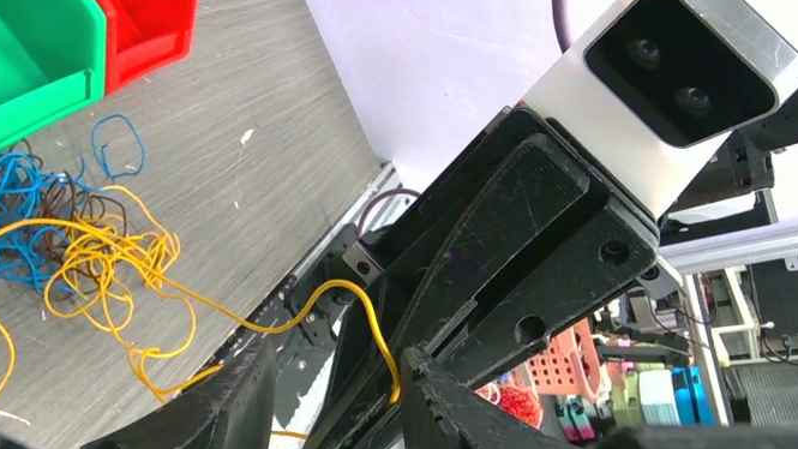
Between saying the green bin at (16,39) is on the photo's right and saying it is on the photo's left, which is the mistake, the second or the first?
the first

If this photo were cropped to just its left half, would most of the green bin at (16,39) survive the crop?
yes

